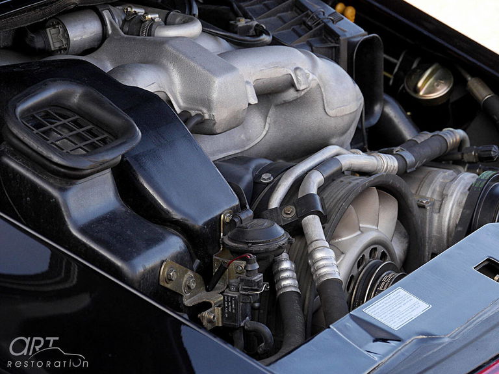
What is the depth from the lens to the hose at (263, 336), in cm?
183.5
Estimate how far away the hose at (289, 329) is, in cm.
183.7
